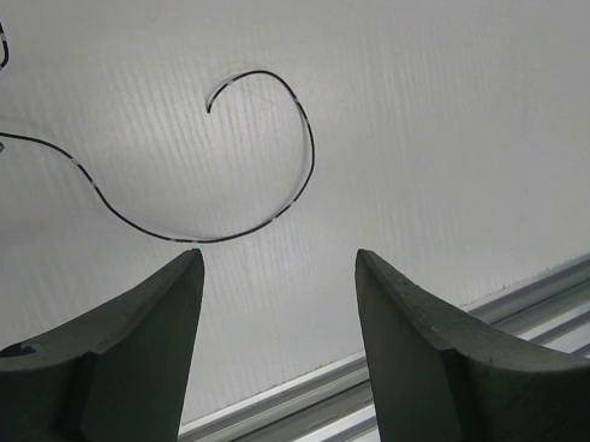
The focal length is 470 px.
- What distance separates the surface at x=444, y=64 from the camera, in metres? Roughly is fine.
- About 0.29 metres
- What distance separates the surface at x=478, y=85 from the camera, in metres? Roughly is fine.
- About 0.30 metres
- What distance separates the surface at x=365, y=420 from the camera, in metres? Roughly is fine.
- About 0.31 metres
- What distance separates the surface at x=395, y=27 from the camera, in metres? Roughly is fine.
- About 0.27 metres
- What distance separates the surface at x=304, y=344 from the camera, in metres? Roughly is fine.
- About 0.29 metres
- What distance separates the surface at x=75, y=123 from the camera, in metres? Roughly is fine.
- About 0.21 metres
